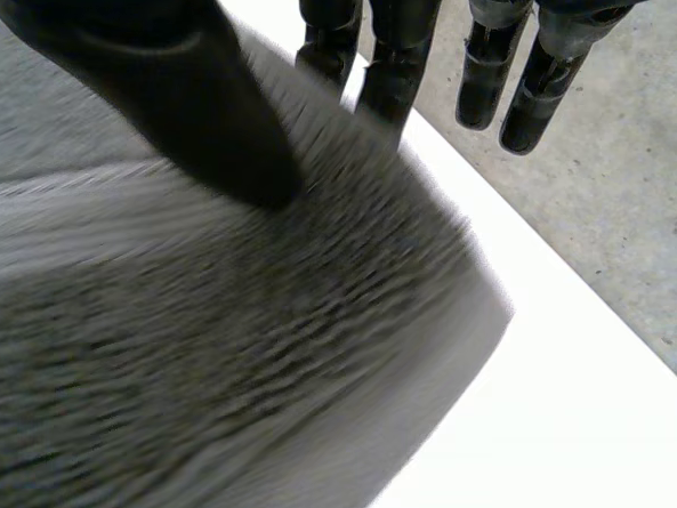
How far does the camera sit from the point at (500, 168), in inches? 21.3 inches
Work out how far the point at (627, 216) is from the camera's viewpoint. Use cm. 47.3 centimeters
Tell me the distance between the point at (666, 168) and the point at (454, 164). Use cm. 21.0 centimeters
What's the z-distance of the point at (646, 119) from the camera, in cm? 45.0 centimeters
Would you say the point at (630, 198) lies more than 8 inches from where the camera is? yes
